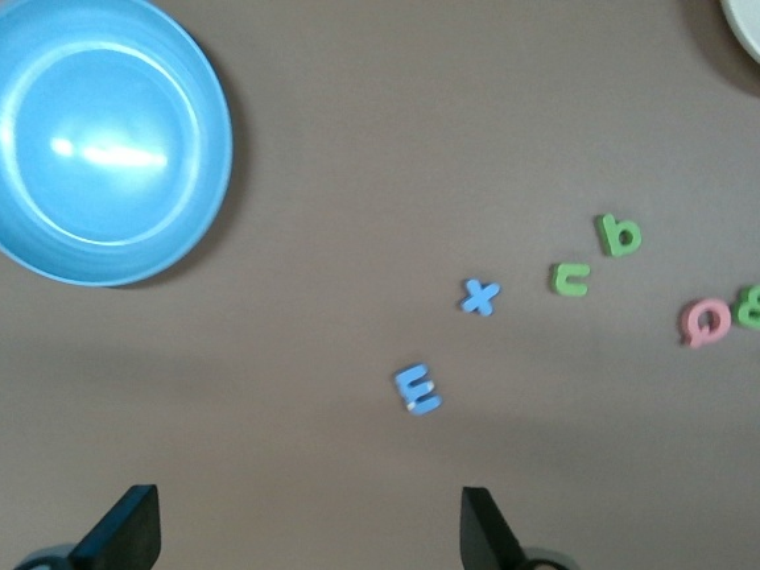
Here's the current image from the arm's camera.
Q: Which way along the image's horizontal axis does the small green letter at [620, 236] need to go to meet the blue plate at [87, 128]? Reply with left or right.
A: Left
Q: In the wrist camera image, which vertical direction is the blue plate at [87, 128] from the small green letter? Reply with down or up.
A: Up
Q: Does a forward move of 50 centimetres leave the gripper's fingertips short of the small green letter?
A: No
